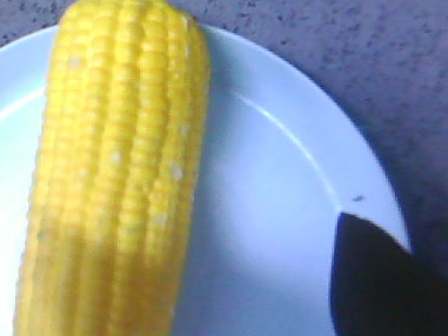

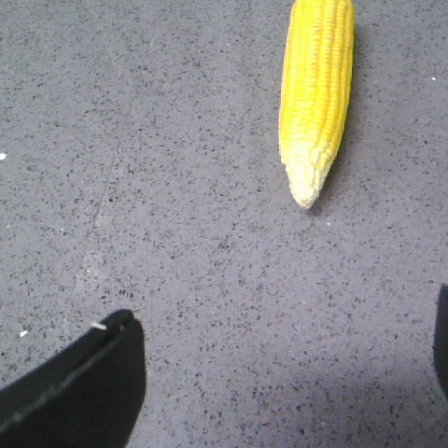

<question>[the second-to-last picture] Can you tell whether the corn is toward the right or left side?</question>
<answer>left</answer>
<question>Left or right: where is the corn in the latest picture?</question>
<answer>right</answer>
